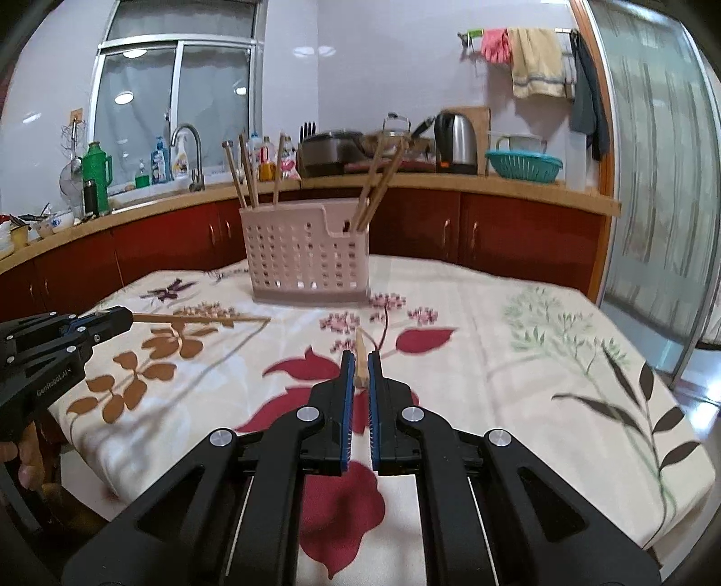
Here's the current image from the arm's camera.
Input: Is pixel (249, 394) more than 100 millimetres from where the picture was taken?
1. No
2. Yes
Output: 2. Yes
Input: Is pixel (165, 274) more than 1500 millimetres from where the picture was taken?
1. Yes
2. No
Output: 2. No
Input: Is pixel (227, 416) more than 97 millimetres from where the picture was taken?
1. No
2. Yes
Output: 2. Yes
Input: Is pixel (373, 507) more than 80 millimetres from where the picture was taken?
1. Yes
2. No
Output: 1. Yes
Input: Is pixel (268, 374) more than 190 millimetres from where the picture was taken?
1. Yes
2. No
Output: 1. Yes
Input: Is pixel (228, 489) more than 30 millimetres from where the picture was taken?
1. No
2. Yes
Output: 2. Yes
